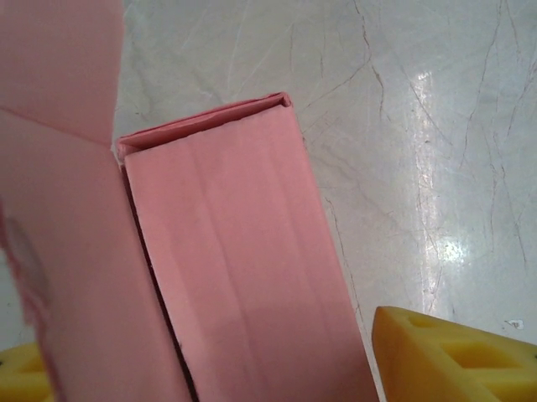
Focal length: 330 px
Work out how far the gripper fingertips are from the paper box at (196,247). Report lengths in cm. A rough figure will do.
4 cm
